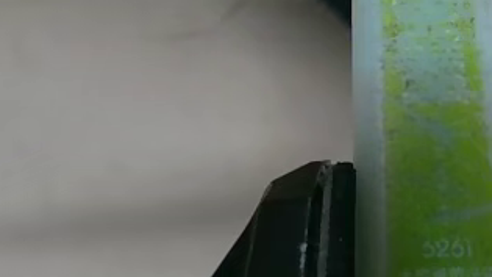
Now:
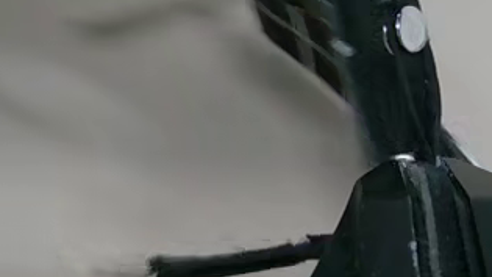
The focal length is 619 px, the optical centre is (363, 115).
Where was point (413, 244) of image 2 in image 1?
on the gripper
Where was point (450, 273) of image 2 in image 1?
on the gripper
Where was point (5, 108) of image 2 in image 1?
out of view
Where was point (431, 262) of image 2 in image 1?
on the gripper
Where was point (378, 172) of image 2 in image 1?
on the gripper
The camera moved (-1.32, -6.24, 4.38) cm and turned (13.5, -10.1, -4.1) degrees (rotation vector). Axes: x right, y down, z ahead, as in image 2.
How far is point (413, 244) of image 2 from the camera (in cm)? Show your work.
Match in image 1: it moves with the camera, so can't triangulate
Depth: about 7.0 cm
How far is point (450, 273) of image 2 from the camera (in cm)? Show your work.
Match in image 1: it moves with the camera, so can't triangulate
Depth: about 6.8 cm
